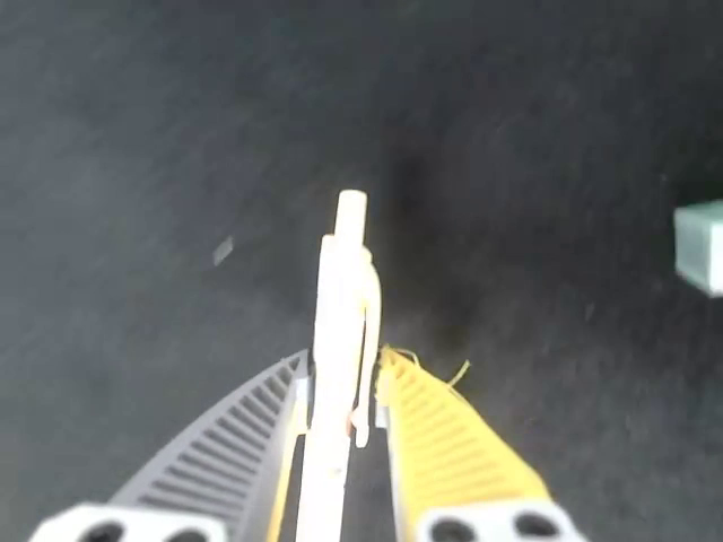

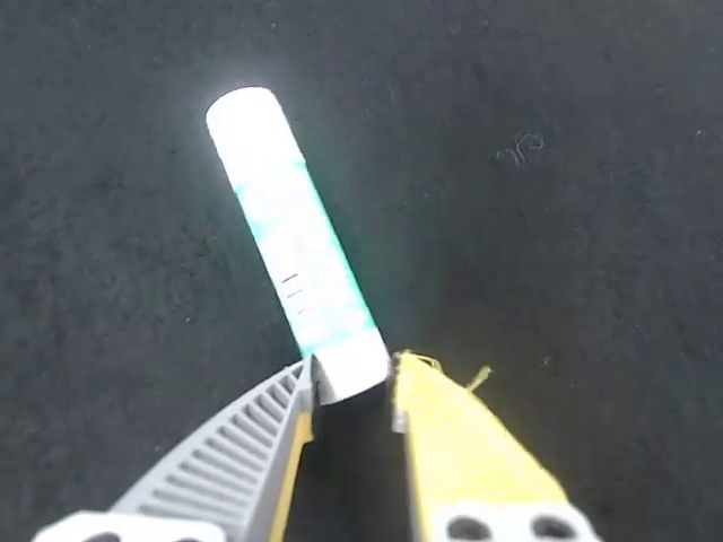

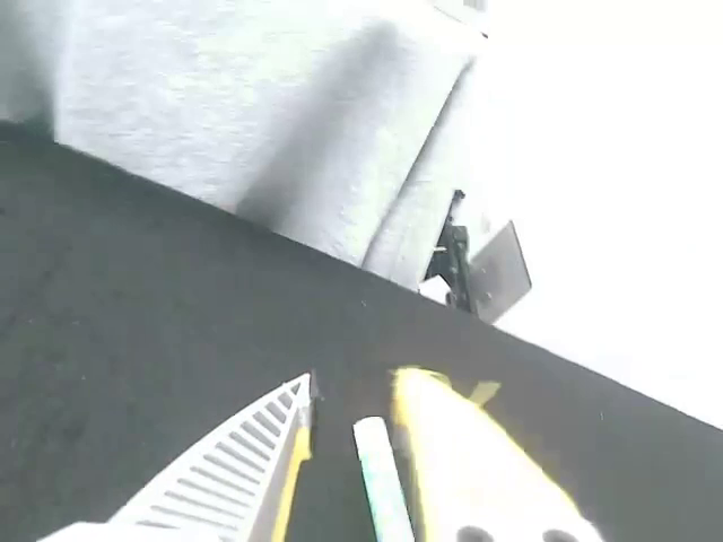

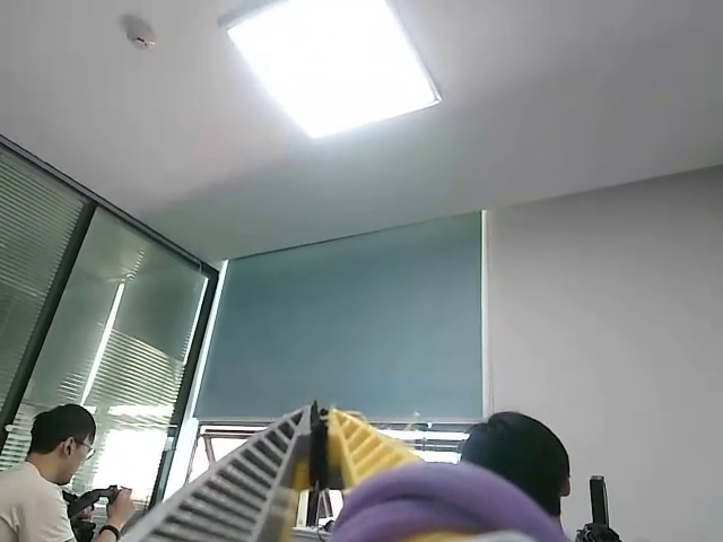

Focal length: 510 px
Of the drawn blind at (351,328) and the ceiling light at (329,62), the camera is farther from the drawn blind.
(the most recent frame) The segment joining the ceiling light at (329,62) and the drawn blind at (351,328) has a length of 148.1 centimetres.
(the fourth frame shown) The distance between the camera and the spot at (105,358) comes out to 309.8 centimetres.
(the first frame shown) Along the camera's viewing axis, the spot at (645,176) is 12.0 centimetres out.
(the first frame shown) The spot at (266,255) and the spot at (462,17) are 7.4 centimetres apart.
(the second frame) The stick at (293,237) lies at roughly 14.0 centimetres from the camera.
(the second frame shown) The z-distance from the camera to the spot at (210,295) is 15.9 centimetres.
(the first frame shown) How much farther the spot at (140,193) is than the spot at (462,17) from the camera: 2.6 centimetres.
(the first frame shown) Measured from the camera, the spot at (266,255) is 13.9 centimetres away.
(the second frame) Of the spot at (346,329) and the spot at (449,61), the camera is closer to the spot at (346,329).
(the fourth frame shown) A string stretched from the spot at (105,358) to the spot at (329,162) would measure 179.1 centimetres.
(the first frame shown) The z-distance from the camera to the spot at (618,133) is 11.6 centimetres.
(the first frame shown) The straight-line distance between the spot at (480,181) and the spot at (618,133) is 3.1 centimetres.
